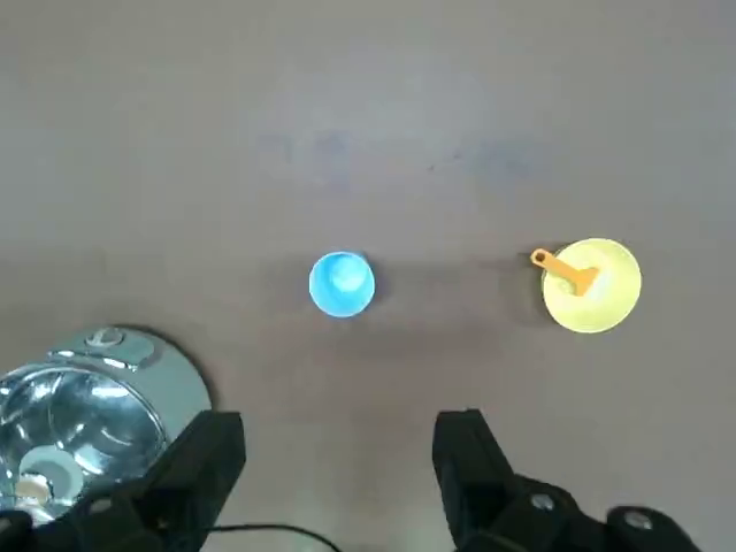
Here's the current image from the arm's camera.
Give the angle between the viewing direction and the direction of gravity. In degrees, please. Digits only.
11

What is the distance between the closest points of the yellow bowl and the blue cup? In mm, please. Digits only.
207

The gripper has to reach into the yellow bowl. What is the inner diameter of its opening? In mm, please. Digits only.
109

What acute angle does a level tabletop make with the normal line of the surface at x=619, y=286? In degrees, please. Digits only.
26

